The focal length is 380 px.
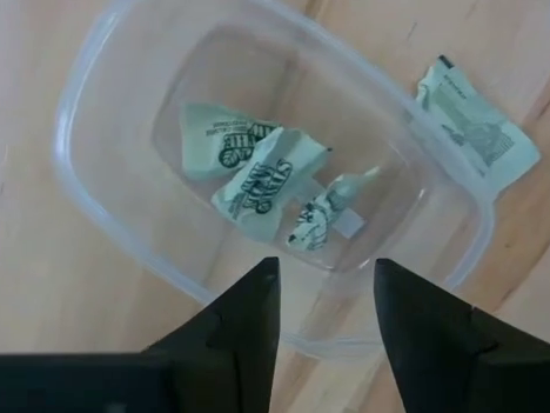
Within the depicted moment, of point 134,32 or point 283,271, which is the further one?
point 283,271

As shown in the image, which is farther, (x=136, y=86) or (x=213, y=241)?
(x=213, y=241)

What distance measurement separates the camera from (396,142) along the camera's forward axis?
16.1 cm

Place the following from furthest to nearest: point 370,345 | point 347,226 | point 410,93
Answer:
1. point 370,345
2. point 347,226
3. point 410,93

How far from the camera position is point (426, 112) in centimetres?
15.3

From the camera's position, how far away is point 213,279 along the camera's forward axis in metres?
0.19

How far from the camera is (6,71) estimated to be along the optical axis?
16.8cm

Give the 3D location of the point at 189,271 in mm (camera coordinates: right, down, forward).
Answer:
(-42, 32, 192)

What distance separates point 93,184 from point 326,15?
0.418ft

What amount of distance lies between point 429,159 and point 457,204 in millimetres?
25

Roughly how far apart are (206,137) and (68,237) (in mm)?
92

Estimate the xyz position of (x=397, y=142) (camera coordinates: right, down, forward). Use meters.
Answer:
(0.053, -0.027, 0.160)

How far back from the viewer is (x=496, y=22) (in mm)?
142

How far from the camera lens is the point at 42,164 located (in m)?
0.18

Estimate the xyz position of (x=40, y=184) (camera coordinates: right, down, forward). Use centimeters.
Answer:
(-11.1, -1.1, 18.5)

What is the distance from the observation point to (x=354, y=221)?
0.571ft

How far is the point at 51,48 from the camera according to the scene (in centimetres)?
16.3

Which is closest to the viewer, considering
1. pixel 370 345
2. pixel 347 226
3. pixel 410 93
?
pixel 410 93

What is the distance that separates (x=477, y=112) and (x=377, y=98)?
0.04 meters

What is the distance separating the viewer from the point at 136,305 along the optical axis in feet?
0.67

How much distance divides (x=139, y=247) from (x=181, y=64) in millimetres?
90

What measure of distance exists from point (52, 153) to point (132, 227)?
0.160 feet
